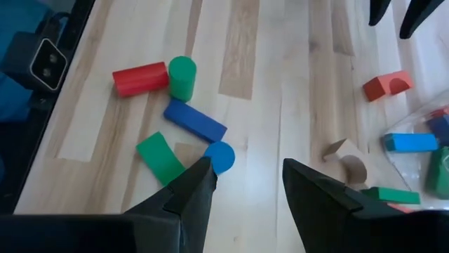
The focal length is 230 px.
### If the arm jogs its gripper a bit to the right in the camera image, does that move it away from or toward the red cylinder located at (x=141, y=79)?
away from

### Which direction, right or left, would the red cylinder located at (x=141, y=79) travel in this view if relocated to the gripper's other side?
right

